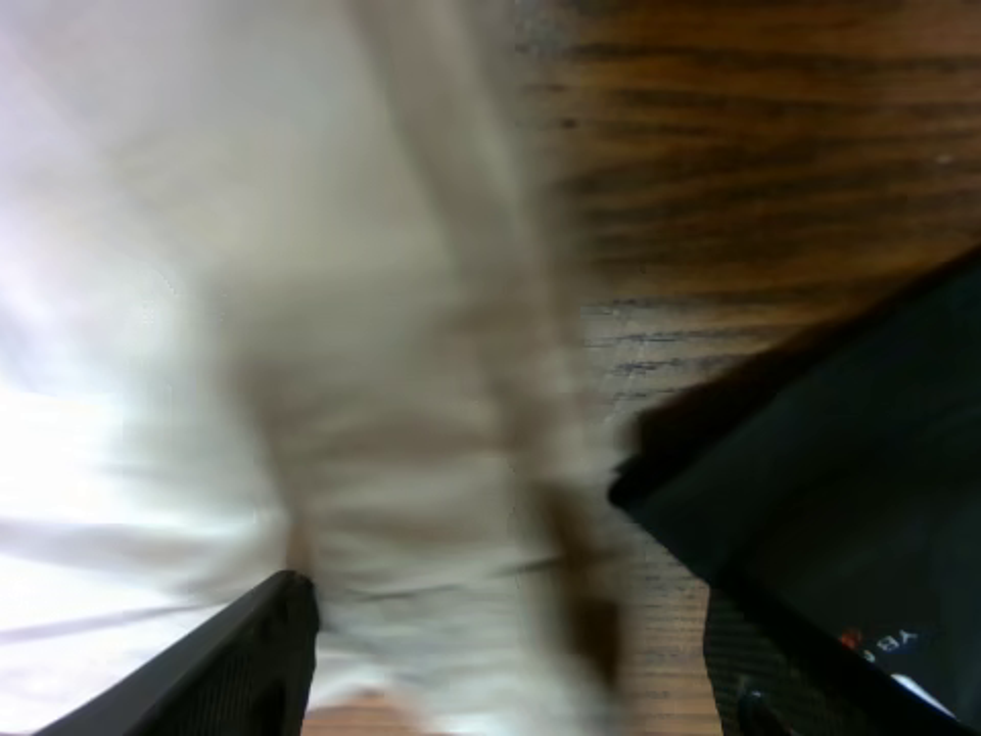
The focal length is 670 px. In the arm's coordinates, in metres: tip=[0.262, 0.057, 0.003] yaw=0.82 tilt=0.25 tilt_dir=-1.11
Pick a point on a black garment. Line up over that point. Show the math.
Black garment: pixel (930, 497)
Where the gripper would land: (515, 534)
Offset right in the image ~ 0.056 m
Offset up in the image ~ 0.017 m
Image right, in the arm's axes = (cos(yaw), sin(yaw)) = (cos(0.82), sin(0.82)) = (0.682, 0.731)
Image up, in the arm's axes = (-sin(yaw), cos(yaw)) = (-0.731, 0.682)
Move = offset right * image right + offset up * image up = 0.056 * (0.682, 0.731) + 0.017 * (-0.731, 0.682) = (0.026, 0.053) m
Goal = tip + move = (0.262, 0.057) + (0.026, 0.053) = (0.288, 0.110) m
Distance to move = sqrt(0.026**2 + 0.053**2) = 0.059 m
Lined up before moving (within 0.02 m)? 0.059 >= 0.02, so no
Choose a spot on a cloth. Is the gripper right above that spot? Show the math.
Cloth: pixel (217, 344)
Where the gripper would land: (515, 534)
Offset right in the image ~ -0.040 m
Offset up in the image ~ 0.033 m
Image right, in the arm's axes = (cos(yaw), sin(yaw)) = (cos(0.82), sin(0.82)) = (0.682, 0.731)
Image up, in the arm's axes = (-sin(yaw), cos(yaw)) = (-0.731, 0.682)
Move = offset right * image right + offset up * image up = -0.040 * (0.682, 0.731) + 0.033 * (-0.731, 0.682) = (-0.051, -0.007) m
Goal = tip + move = (0.262, 0.057) + (-0.051, -0.007) = (0.211, 0.050) m
Distance to move = sqrt((-0.051)**2 + (-0.007)**2) = 0.051 m
Lined up (within 0.02 m)? 0.051 >= 0.02, so no
